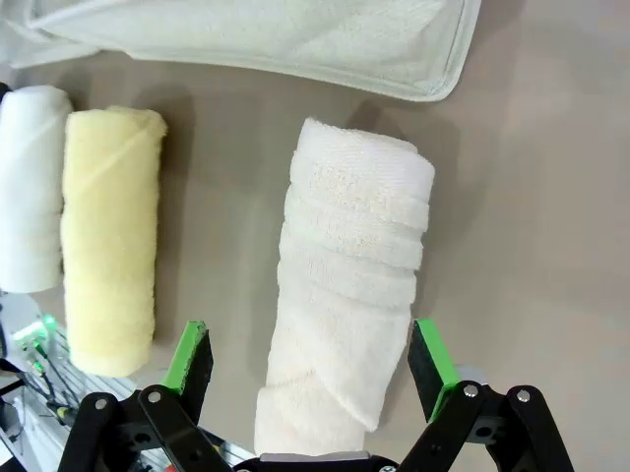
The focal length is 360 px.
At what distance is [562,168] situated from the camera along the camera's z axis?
0.177 metres

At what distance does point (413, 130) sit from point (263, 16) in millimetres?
116

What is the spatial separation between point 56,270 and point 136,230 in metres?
0.171

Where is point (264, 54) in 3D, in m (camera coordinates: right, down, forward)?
(-0.027, -0.097, 0.166)

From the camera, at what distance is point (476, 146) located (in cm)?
19.2

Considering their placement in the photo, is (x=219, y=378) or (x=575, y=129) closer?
(x=575, y=129)

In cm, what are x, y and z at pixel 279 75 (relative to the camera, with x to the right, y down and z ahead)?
(-2.5, -11.3, 22.2)

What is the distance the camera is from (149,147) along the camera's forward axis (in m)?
0.225

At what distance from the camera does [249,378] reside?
0.270 meters

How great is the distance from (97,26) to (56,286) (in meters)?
0.321

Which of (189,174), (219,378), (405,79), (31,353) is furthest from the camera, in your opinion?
(31,353)

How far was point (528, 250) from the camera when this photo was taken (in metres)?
0.192

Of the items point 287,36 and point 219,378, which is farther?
point 219,378

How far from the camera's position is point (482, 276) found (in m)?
0.203

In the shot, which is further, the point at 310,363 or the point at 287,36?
the point at 310,363

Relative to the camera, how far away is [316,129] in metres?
0.163

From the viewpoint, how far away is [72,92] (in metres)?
0.293

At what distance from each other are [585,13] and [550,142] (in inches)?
3.95

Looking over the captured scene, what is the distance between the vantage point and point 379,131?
20.9cm

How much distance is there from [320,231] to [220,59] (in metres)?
0.152

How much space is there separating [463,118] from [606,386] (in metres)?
0.217

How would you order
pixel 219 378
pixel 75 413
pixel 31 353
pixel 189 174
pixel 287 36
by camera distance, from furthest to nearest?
pixel 75 413
pixel 31 353
pixel 219 378
pixel 189 174
pixel 287 36

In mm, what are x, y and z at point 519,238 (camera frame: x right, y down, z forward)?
(123, -3, 193)
